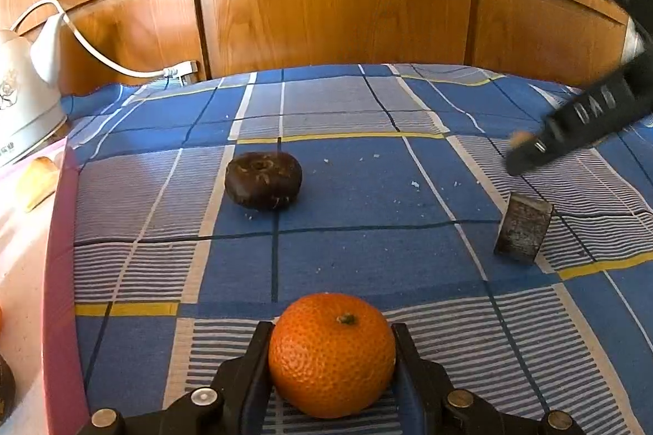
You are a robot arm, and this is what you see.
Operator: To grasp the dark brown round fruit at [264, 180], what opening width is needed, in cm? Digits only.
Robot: 4.3
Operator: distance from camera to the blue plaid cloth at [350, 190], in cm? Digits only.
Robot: 20.2
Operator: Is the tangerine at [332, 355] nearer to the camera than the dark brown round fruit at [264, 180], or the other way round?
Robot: tangerine
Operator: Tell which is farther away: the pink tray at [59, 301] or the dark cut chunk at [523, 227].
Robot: dark cut chunk
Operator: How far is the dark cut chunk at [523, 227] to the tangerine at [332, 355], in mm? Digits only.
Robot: 112
